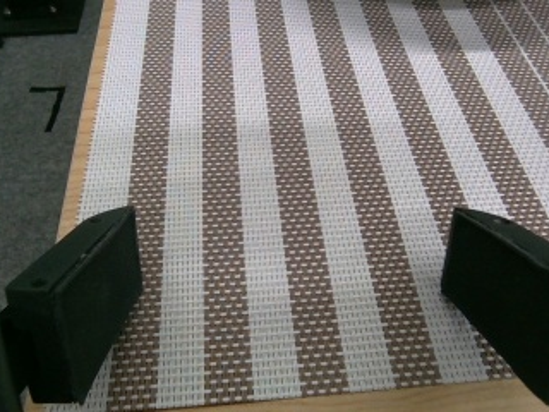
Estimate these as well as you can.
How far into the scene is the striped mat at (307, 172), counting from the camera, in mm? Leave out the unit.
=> 117
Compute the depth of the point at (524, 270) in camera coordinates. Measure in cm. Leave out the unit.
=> 6.9
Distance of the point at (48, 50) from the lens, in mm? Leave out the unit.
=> 1076
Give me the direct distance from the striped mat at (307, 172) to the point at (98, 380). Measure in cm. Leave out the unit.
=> 8.0
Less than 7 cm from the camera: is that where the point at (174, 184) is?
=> no
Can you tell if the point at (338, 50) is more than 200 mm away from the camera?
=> no
